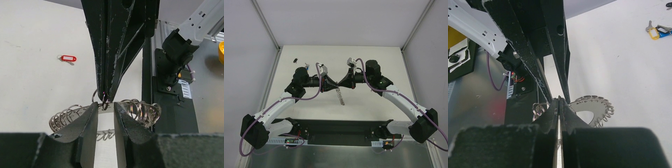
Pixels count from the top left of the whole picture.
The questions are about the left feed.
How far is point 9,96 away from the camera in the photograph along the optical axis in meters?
0.398

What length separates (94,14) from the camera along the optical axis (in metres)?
0.125

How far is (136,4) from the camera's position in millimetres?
138

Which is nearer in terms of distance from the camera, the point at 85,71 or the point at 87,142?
the point at 87,142

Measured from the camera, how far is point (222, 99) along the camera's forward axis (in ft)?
1.750

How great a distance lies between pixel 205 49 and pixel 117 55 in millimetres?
688

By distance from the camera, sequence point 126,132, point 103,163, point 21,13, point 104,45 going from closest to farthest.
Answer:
point 126,132 → point 104,45 → point 103,163 → point 21,13

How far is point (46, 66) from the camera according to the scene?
475mm

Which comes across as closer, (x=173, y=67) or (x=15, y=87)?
(x=15, y=87)

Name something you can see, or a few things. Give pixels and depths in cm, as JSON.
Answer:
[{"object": "red-tagged key", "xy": [69, 58], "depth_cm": 50.8}]

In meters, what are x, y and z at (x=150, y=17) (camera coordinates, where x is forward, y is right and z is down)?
(0.153, 0.036, -0.064)

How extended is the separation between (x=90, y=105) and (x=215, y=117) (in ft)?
1.605

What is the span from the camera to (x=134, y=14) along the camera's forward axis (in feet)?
0.480

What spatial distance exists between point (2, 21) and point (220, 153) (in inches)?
27.92

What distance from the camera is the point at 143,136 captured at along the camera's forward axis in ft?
0.236

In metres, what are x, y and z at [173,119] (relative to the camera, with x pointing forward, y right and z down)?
(0.451, 0.175, 0.103)

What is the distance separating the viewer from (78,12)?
671 mm

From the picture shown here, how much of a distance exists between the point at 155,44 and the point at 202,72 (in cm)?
20.6
